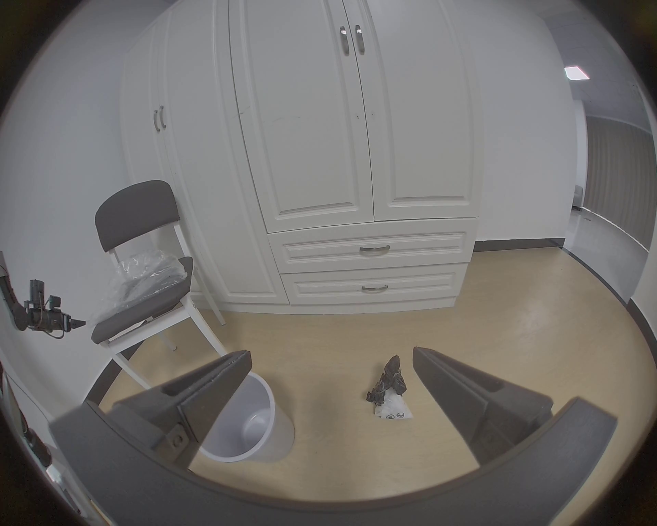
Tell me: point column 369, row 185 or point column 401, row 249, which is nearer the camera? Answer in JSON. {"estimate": "point column 369, row 185"}
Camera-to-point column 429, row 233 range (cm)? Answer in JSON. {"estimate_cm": 57.4}
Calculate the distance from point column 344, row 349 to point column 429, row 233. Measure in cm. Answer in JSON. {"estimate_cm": 54.7}
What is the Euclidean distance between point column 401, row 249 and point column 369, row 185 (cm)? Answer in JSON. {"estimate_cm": 25.8}
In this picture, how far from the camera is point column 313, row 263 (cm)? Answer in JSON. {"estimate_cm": 69.8}
